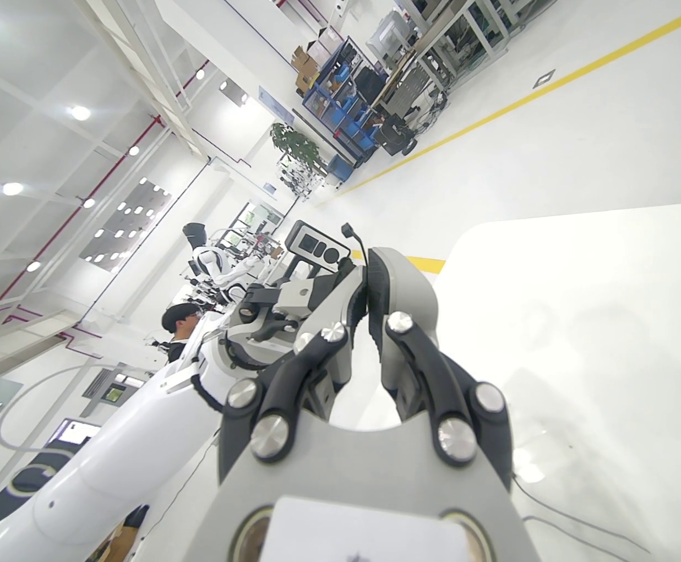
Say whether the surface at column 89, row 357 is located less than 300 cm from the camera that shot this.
no
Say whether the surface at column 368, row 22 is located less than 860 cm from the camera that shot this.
yes
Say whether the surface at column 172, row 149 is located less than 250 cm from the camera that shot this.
no
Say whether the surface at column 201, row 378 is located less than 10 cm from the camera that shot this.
no
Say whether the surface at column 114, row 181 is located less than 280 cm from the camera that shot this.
no
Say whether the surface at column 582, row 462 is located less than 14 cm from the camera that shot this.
no
